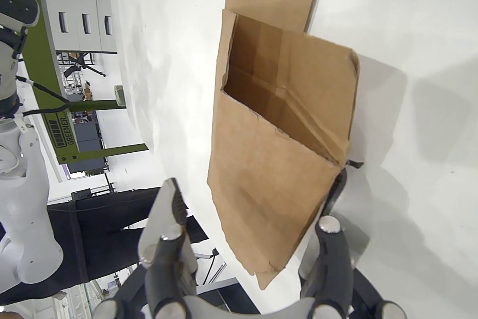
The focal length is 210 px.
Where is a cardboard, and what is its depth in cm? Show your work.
Location: (283, 108)
Edge pixels: (260, 287), (292, 31)
Size in pixels = √((292 - 260)² + (287 - 31)²) = 258 px
Actual size ≈ 16.6 cm
Distance from the camera = focal length · actual size / size in pixels = 210 · 16.6 / 258 = 13.5 cm
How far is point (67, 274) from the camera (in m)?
0.685
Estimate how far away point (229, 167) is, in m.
0.136
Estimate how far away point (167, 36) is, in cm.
24.5
